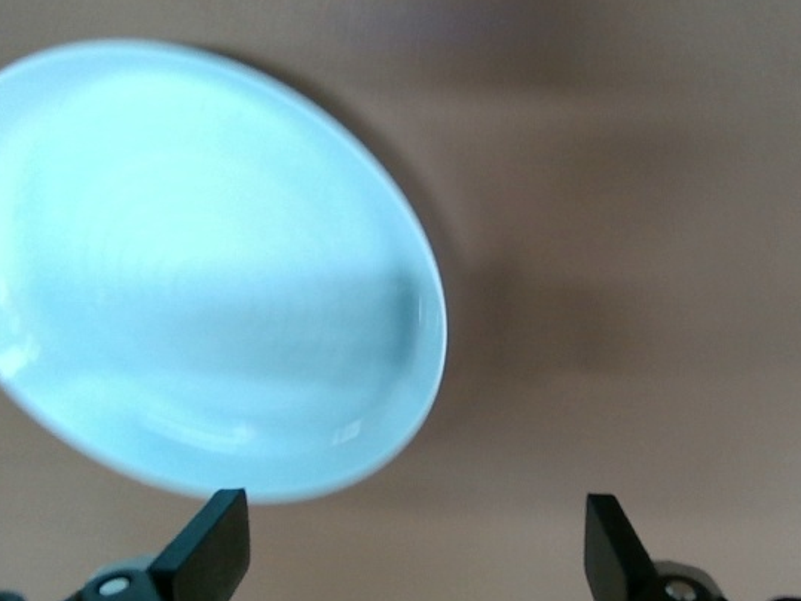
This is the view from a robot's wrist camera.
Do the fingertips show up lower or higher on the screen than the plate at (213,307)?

lower

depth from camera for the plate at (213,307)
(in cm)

roughly 22.1 centimeters

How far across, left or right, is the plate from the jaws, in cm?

left 8.4 centimeters

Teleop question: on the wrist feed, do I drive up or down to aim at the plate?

up

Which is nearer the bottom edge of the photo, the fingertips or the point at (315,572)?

the point at (315,572)

